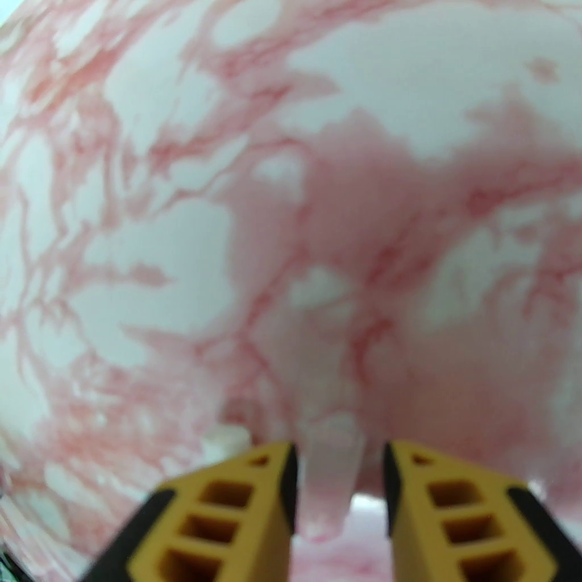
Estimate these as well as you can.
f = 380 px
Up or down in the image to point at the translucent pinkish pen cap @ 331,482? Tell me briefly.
Down, in its own frame.

